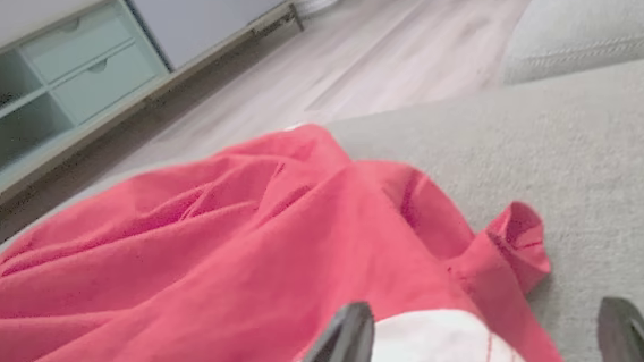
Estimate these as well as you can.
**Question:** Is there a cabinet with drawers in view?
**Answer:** Yes, there is a pale green cabinet with drawers at the upper left.

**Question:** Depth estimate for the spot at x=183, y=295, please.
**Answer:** 0.7 ft.

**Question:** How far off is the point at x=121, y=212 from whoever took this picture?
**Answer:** 1.0 ft from the camera.

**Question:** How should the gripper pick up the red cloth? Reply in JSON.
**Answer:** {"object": "red cloth", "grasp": "pinch a raised fold", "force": "gentle", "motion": "lift slowly"}

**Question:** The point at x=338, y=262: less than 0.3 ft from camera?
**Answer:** nope

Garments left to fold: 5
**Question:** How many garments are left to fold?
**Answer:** There are 5 garments left to fold.

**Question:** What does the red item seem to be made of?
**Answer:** Thin woven fabric

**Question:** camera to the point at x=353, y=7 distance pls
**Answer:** Somewhere near 10.8 ft.

